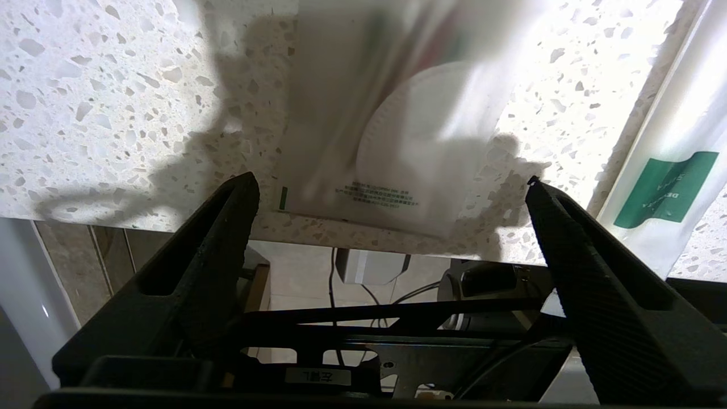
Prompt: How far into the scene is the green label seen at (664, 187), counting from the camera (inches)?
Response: 5.0

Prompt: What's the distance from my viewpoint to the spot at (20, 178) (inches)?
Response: 5.1

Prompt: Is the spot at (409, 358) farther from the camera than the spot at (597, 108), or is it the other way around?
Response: spot at (409, 358)

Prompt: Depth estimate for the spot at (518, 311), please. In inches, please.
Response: 10.0

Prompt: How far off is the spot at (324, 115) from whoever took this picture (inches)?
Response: 4.7

